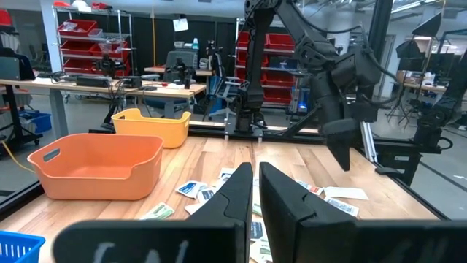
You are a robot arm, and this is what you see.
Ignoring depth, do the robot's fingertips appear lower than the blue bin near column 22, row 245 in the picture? No.
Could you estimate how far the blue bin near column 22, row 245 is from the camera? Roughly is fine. 10 in.
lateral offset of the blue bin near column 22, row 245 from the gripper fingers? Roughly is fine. Left 9 in.
